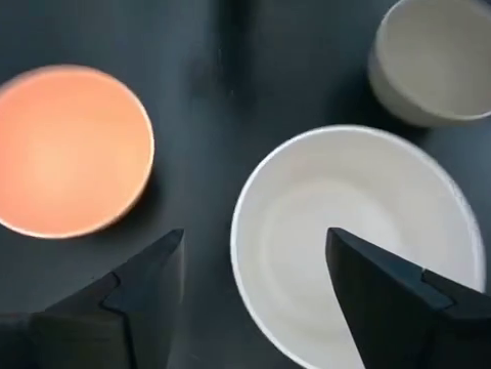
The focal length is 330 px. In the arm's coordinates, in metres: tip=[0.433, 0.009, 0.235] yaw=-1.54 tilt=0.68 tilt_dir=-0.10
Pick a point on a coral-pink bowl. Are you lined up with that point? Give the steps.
Coral-pink bowl: pixel (57, 149)
Spot straight below the gripper: (214, 283)
Gap right in the image ≈ -0.163 m
Gap up in the image ≈ 0.128 m
Image right, in the arm's axes = (cos(yaw), sin(yaw)) = (cos(-1.54), sin(-1.54)) = (0.031, -1.000)
Image up, in the arm's axes = (-sin(yaw), cos(yaw)) = (1.000, 0.031)
Move = gap right × image right + gap up × image up = -0.163 × (0.031, -1.000) + 0.128 × (1.000, 0.031) = (0.123, 0.167) m
Goal = tip + move = (0.433, 0.009) + (0.123, 0.167) = (0.556, 0.176) m
Length of the move = √(0.123² + 0.167²) = 0.207 m
Lined up (within 0.02 m)? 0.207 ≥ 0.02, so no
